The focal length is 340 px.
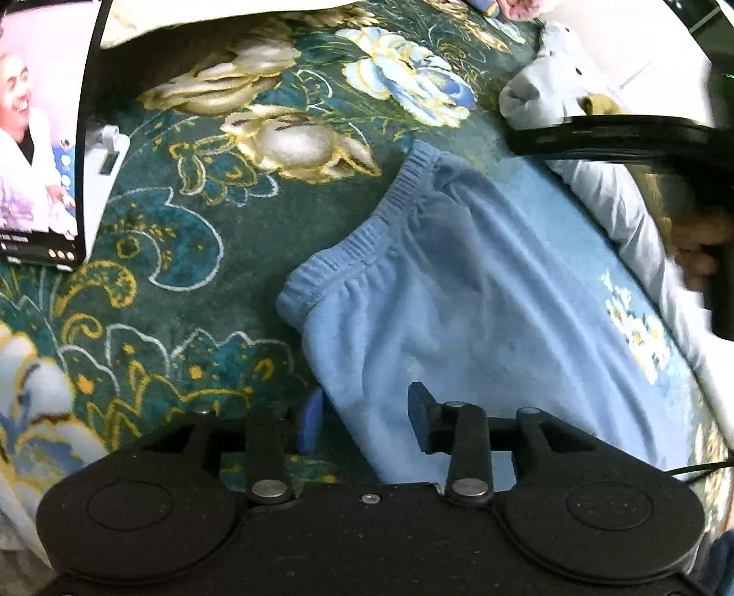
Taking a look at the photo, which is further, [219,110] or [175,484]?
[219,110]

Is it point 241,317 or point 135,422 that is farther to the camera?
point 241,317

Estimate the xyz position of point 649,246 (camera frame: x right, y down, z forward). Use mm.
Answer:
(426, -90, 392)

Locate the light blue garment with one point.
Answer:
(458,294)

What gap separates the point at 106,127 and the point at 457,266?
0.281 m

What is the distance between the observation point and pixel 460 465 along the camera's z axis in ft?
0.222

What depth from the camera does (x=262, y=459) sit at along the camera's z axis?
0.069 m

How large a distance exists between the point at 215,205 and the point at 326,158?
0.104 m

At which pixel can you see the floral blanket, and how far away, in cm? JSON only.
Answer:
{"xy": [192, 239], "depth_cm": 20.2}

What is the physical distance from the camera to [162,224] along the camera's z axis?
19.4 cm

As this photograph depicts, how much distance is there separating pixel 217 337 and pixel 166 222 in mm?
89

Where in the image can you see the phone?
[36,133]

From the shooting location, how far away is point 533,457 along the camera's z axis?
0.067m

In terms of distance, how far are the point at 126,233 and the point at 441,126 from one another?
13.02 inches

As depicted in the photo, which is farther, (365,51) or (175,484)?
(365,51)

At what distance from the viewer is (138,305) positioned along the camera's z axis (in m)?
0.173

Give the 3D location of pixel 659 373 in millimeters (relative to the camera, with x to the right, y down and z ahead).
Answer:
(470, 113, 403)

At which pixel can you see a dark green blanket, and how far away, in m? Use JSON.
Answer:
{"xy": [257, 220], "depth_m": 0.226}

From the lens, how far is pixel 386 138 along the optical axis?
0.304 meters

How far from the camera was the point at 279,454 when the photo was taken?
2.84 inches

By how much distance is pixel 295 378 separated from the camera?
200 millimetres
